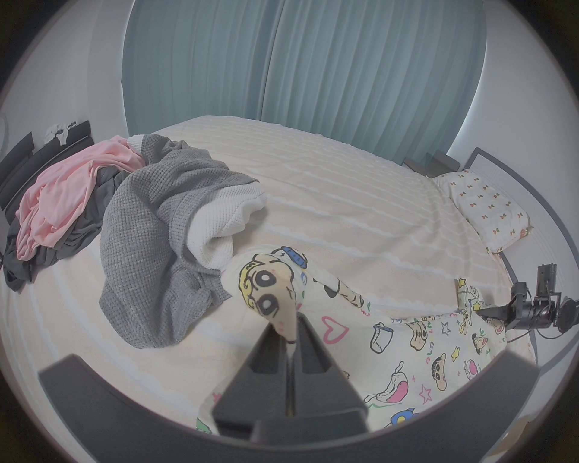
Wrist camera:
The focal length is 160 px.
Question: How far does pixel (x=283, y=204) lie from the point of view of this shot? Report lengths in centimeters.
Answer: 27.8 centimetres

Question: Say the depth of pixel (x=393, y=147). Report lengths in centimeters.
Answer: 108.1 centimetres

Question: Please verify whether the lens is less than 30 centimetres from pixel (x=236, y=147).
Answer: No

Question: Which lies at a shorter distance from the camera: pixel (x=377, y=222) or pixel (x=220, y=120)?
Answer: Pixel (x=377, y=222)

